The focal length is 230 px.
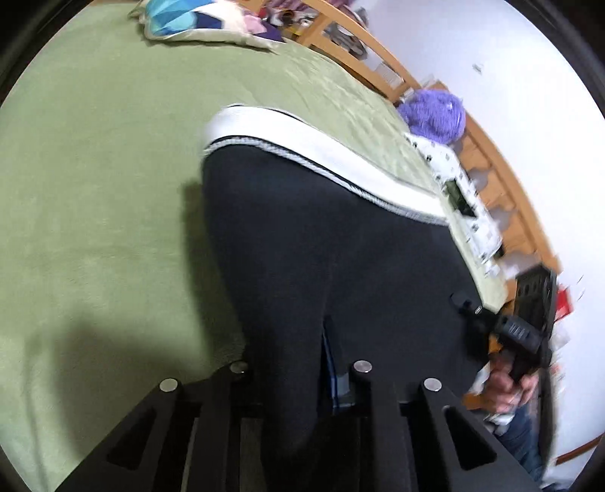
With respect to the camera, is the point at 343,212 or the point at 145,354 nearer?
the point at 145,354

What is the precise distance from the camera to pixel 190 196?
0.499ft

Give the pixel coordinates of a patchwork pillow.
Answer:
(188, 22)

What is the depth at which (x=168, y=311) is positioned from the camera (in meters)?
0.115

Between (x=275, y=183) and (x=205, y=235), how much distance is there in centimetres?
6.2

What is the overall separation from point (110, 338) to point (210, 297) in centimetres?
6.7

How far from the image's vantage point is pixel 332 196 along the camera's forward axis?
0.148 metres

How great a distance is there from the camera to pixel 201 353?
0.116 metres

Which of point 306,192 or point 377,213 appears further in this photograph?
point 377,213

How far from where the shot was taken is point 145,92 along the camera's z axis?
0.525 feet

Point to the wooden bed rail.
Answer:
(503, 197)

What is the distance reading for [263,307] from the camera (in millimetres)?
87

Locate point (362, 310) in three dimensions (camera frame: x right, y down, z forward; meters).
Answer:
(0.040, 0.030, 0.140)

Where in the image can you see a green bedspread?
(94, 170)

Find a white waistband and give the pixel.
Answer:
(302, 139)

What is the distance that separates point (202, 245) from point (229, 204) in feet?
0.179

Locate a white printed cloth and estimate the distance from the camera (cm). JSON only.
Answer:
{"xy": [484, 231], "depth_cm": 70.9}

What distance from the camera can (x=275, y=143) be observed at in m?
0.127

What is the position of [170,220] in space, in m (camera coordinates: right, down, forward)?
(-0.085, -0.028, 0.136)

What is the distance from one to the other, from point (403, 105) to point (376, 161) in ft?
3.415

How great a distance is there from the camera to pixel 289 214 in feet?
0.383

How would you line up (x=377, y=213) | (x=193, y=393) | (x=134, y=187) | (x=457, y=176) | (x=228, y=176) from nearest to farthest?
1. (x=193, y=393)
2. (x=228, y=176)
3. (x=134, y=187)
4. (x=377, y=213)
5. (x=457, y=176)
